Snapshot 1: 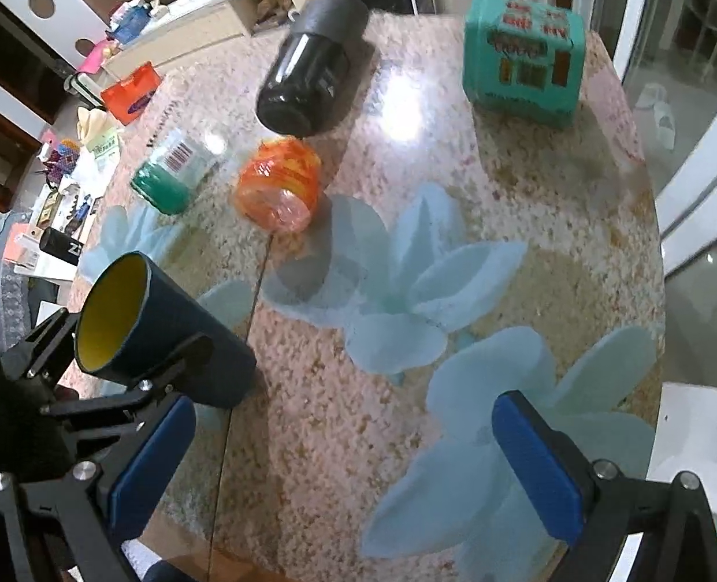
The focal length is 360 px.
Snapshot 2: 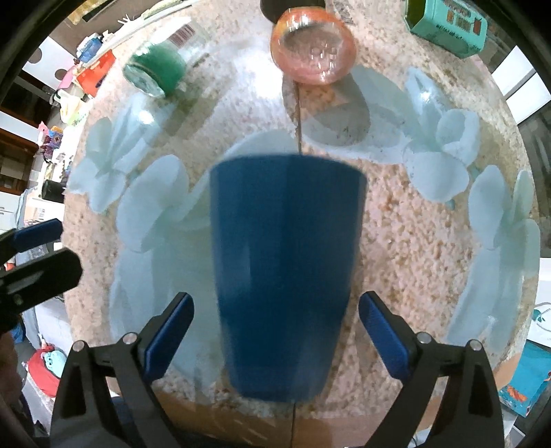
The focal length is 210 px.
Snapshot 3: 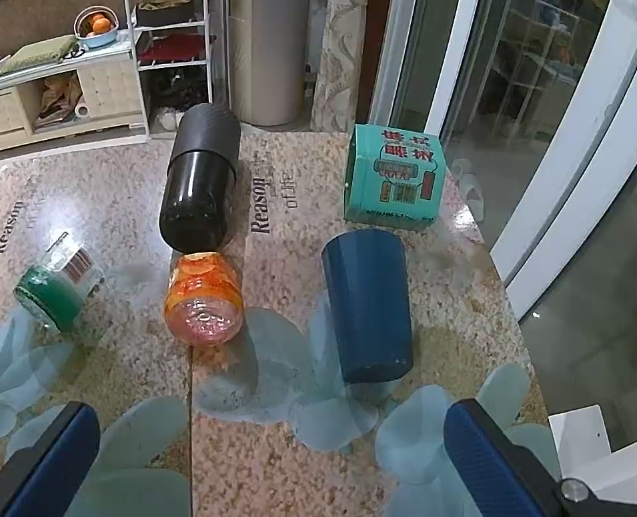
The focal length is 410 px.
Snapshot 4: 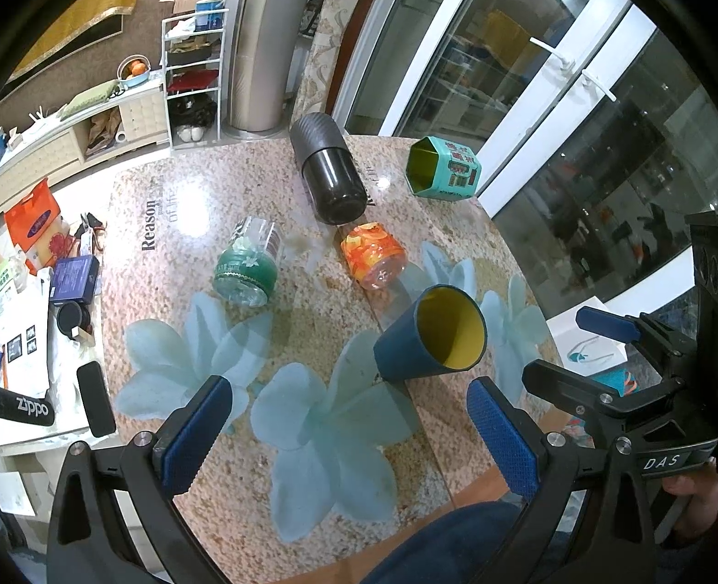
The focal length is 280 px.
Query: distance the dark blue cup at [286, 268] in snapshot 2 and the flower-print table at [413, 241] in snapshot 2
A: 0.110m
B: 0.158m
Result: A
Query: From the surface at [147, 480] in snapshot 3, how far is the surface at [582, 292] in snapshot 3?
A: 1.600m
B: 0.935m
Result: B
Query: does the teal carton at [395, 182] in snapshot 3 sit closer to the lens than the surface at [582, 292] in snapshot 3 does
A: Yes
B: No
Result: A
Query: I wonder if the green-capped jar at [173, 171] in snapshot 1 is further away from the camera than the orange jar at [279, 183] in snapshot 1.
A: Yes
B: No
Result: A
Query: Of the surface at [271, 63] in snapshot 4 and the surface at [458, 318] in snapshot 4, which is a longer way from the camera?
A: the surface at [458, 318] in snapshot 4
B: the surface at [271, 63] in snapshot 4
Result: B
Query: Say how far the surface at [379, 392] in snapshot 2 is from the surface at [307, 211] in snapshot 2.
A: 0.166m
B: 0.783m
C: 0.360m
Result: A
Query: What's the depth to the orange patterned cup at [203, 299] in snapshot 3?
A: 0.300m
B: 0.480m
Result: A
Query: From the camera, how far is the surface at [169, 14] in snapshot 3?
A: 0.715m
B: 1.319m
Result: B
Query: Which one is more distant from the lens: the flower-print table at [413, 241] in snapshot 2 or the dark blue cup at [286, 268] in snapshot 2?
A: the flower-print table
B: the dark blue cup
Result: A
